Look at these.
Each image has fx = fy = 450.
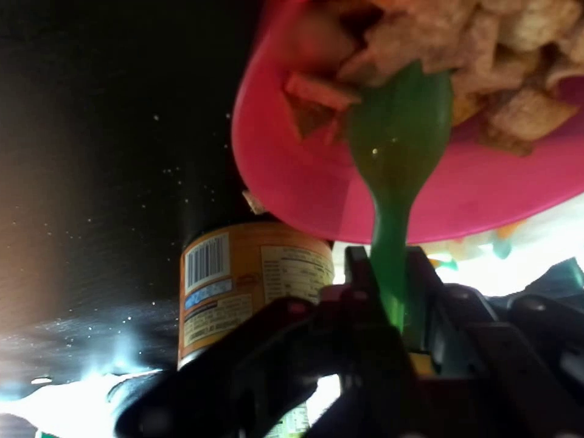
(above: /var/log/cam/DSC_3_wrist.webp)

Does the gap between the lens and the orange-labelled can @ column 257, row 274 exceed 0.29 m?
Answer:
nope
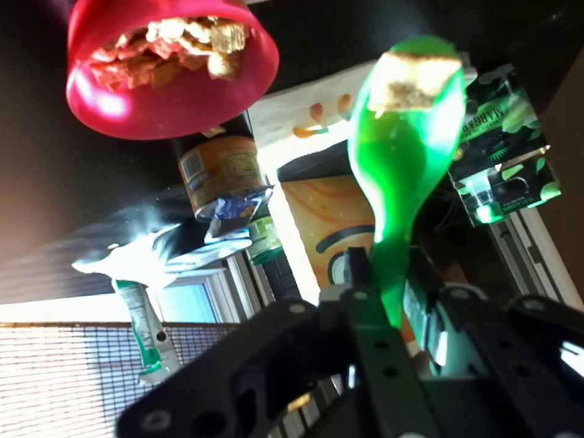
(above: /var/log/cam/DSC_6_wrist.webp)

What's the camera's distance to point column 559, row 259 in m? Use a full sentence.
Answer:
The picture puts point column 559, row 259 at a depth of 1.575 m.
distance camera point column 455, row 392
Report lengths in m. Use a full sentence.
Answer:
Along the camera's viewing axis, point column 455, row 392 is 0.090 m out.
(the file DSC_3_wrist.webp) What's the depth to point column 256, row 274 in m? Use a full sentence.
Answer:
The camera sees point column 256, row 274 at a depth of 0.205 m.
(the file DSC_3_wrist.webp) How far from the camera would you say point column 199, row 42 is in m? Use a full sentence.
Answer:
Along the camera's viewing axis, point column 199, row 42 is 0.139 m out.
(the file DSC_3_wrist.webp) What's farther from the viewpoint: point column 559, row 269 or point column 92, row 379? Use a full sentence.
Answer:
Comparing point column 559, row 269 with point column 92, row 379, the object at greater depth is point column 92, row 379.
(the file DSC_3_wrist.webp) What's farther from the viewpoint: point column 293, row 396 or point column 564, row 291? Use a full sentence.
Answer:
When point column 293, row 396 and point column 564, row 291 are compared by camera distance, the farther is point column 564, row 291.
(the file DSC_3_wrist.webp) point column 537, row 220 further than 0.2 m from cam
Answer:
yep
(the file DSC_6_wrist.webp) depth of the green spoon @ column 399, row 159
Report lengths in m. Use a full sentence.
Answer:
As far as I can tell, the green spoon @ column 399, row 159 is 0.131 m from the camera.
